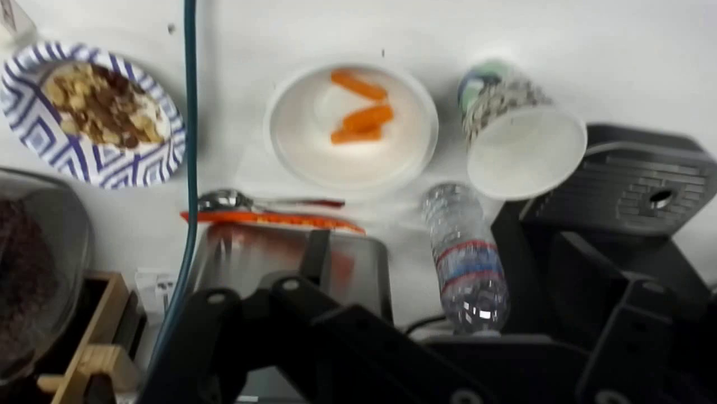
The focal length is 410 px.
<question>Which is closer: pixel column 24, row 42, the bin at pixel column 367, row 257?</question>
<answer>Pixel column 24, row 42.</answer>
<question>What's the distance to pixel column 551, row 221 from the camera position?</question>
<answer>About 46.3 centimeters.</answer>
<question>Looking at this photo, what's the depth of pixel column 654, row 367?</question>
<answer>About 8.0 centimeters.</answer>
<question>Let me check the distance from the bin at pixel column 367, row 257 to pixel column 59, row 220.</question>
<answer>About 34.0 centimeters.</answer>
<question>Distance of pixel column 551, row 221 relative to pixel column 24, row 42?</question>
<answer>About 52.5 centimeters.</answer>
